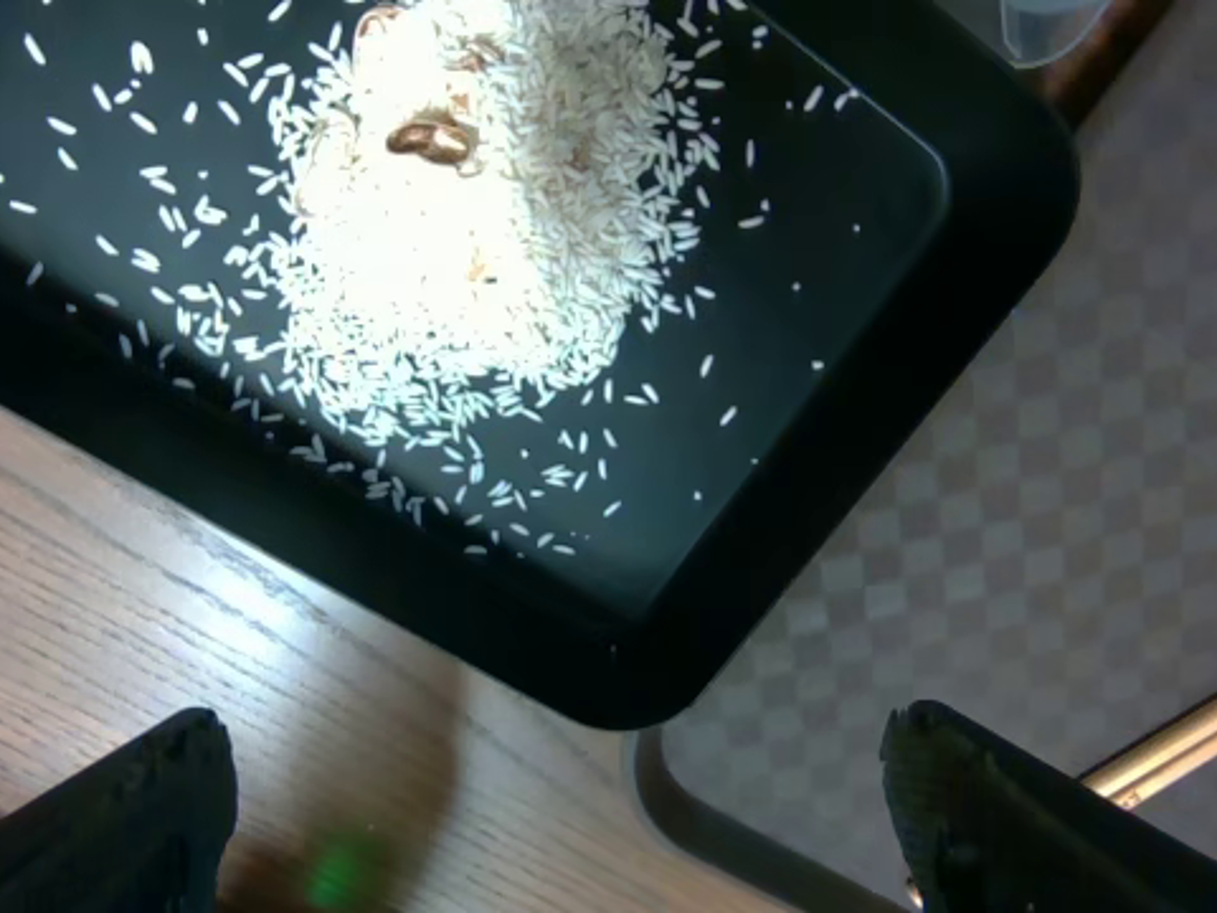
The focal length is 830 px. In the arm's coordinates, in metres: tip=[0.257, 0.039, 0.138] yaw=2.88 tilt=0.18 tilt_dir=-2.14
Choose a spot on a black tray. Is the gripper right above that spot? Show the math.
Black tray: at (607, 630)
Where the gripper would land: (523, 429)
Gap right in the image ≈ 0.026 m
Gap up in the image ≈ -0.063 m
Image right, in the arm's axes = (cos(yaw), sin(yaw)) = (cos(2.88), sin(2.88)) = (-0.966, 0.259)
Image up, in the arm's axes = (-sin(yaw), cos(yaw)) = (-0.259, -0.966)
Move = gap right * image right + gap up * image up = 0.026 * (-0.966, 0.259) + (-0.063) * (-0.259, -0.966) = (-0.009, 0.068) m
Target = tip + move = (0.257, 0.039) + (-0.009, 0.068) = (0.248, 0.107) m
Distance to move = sqrt((-0.009)^2 + 0.068^2) = 0.069 m
Lined up (within 0.02 m)? 0.069 >= 0.02, so no
